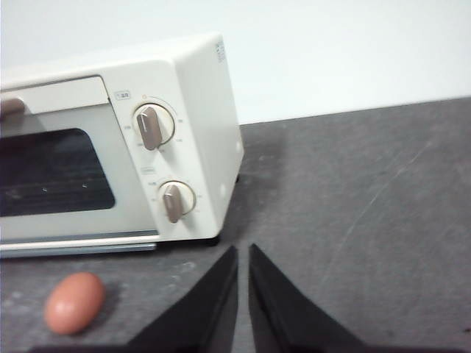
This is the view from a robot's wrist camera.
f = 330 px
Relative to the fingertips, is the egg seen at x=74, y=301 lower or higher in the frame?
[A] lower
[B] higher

[A] lower

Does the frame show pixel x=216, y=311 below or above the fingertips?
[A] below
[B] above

[A] below

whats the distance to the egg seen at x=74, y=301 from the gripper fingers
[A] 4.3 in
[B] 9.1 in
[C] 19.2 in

[B] 9.1 in

